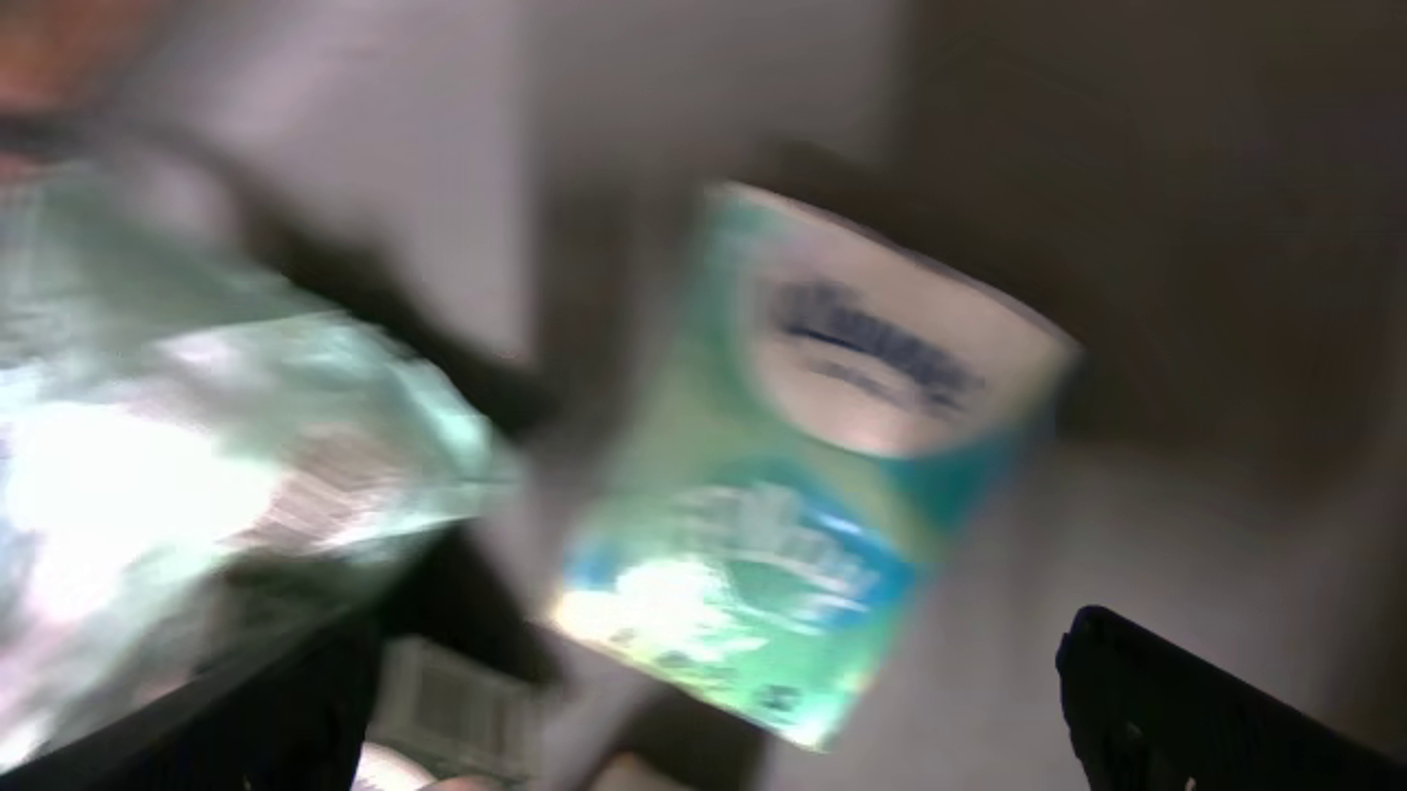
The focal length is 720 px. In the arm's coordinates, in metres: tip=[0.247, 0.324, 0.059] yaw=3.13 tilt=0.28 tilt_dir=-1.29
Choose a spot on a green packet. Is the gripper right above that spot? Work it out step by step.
Green packet: at (858, 383)
Where the gripper would land: (709, 611)
Error right in the picture ≈ 0.021 m
Error up in the picture ≈ 0.034 m
Picture right, in the arm's axes = (cos(yaw), sin(yaw)) = (cos(3.13), sin(3.13)) = (-1.000, 0.012)
Picture up, in the arm's axes = (-sin(yaw), cos(yaw)) = (-0.012, -1.000)
Move = error right * picture right + error up * picture up = 0.021 * (-1.000, 0.012) + 0.034 * (-0.012, -1.000) = (-0.021, -0.034) m
Goal = tip + move = (0.247, 0.324) + (-0.021, -0.034) = (0.226, 0.290) m
Distance to move = sqrt((-0.021)^2 + (-0.034)^2) = 0.040 m
Lined up (within 0.02 m)? 0.040 >= 0.02, so no
